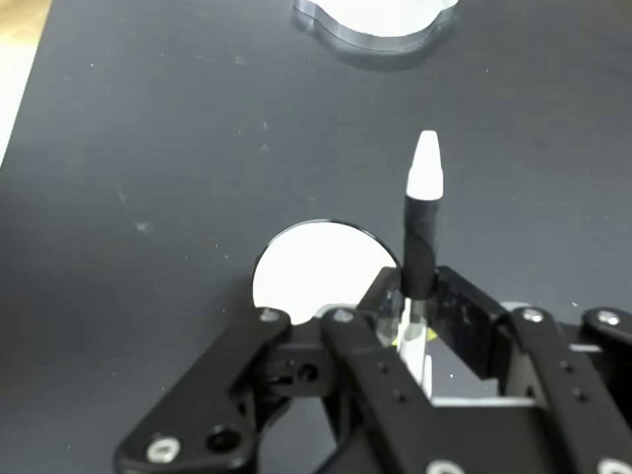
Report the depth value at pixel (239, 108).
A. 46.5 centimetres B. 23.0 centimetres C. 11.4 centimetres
A
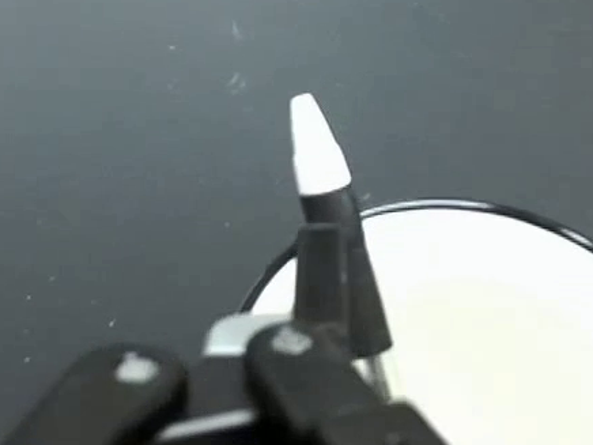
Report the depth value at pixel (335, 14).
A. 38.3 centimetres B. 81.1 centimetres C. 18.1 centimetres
A
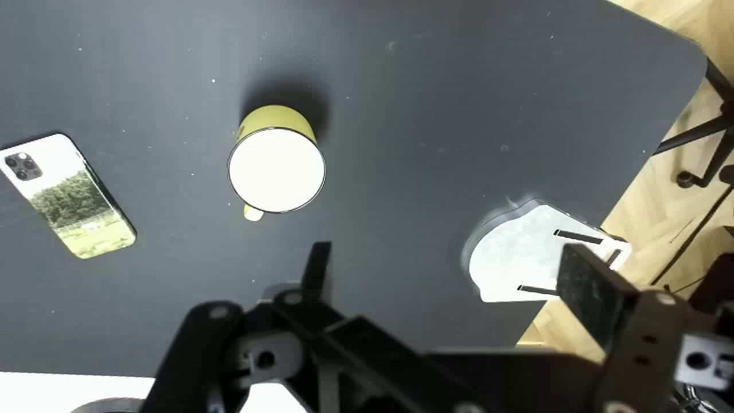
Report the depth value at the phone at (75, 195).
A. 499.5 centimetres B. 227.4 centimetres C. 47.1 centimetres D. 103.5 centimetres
C
